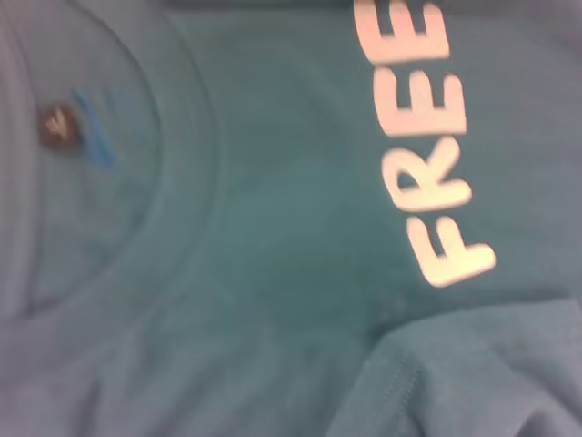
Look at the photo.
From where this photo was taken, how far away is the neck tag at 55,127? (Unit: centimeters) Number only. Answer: 22.5
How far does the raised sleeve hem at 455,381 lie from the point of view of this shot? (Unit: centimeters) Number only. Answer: 25.8
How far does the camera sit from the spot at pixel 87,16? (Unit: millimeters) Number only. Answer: 239
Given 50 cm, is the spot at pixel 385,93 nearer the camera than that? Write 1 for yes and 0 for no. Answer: 1
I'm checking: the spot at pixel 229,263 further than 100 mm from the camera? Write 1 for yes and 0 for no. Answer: 1
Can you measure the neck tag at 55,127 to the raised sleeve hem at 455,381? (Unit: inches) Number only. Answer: 8.2
